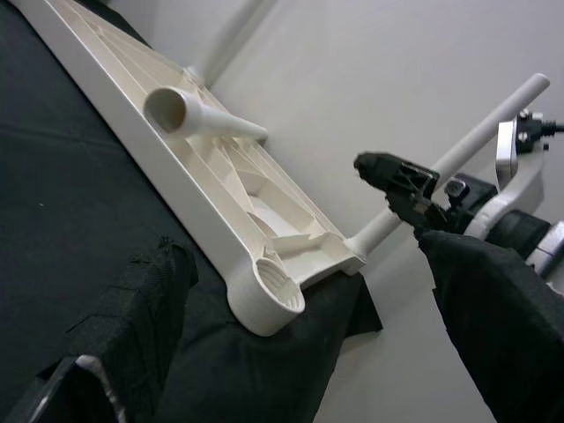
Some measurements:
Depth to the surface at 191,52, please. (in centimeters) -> 72.6 cm.
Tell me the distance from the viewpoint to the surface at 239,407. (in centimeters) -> 20.7 cm.
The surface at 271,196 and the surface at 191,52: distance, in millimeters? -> 392 mm.
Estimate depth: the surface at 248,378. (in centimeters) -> 23.1 cm.
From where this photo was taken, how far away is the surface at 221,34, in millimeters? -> 685 mm.
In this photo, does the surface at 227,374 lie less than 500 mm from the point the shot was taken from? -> Yep.
